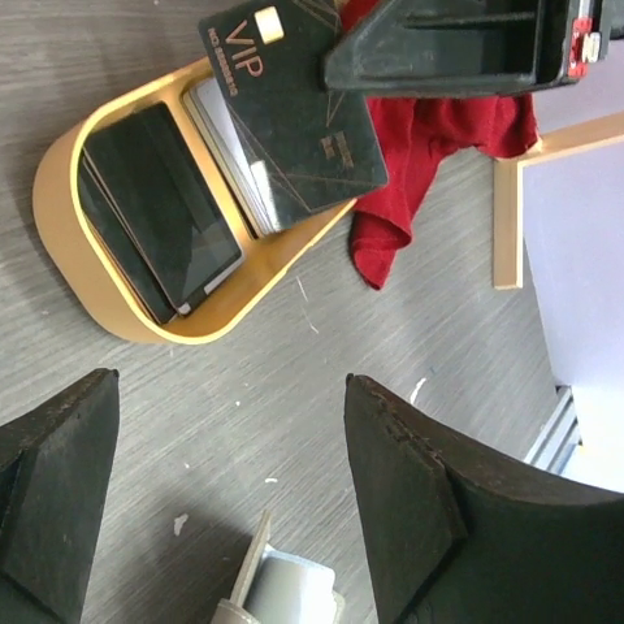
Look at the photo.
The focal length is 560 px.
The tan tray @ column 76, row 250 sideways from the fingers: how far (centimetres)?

5.8 centimetres left.

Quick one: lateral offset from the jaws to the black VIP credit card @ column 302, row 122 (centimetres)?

2.7 centimetres right.

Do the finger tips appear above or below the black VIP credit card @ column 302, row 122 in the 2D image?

Below.

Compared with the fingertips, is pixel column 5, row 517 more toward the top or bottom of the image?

Bottom.

